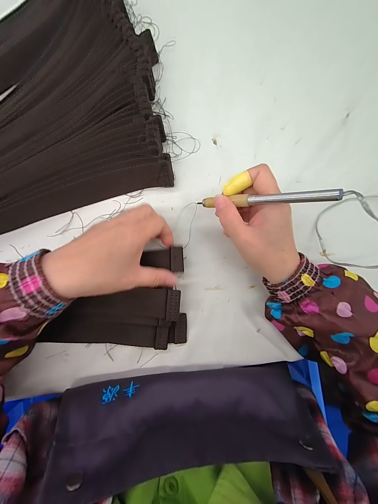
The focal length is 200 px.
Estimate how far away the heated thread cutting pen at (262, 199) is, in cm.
18.9
